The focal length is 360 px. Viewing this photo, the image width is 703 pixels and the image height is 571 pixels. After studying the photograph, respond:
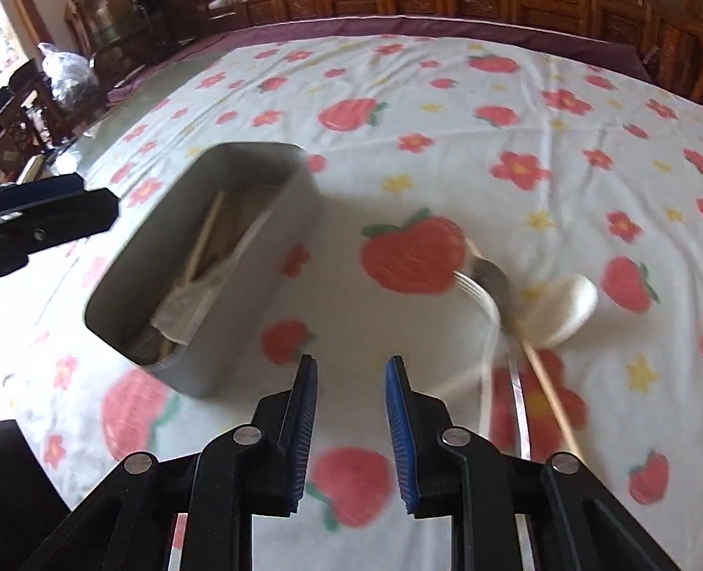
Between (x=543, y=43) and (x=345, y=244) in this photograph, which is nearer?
(x=345, y=244)

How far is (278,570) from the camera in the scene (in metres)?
0.157

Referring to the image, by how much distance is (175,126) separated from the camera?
49.4cm

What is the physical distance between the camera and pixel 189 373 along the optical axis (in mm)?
201

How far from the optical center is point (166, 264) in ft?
0.982

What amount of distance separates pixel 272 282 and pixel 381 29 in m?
1.015

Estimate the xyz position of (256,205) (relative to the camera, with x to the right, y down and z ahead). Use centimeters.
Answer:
(-8.9, -7.5, 32.5)

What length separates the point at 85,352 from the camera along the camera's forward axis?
27.0 centimetres

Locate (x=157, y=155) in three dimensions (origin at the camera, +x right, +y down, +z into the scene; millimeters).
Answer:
(-282, -187, 446)

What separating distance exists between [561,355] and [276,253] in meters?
0.209

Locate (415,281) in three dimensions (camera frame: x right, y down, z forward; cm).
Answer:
(4.5, -0.3, 25.1)

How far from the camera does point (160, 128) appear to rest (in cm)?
50.9

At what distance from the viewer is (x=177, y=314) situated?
0.237 m

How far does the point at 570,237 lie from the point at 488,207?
0.241 ft

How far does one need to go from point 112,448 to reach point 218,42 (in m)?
1.578

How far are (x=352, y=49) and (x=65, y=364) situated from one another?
0.627 meters

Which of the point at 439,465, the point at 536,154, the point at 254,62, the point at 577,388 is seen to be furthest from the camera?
the point at 254,62

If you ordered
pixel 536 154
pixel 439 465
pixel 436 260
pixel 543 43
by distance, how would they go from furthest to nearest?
1. pixel 543 43
2. pixel 536 154
3. pixel 436 260
4. pixel 439 465

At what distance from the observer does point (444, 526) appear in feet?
0.523

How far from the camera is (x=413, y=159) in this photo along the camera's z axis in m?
0.327

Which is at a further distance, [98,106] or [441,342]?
[98,106]
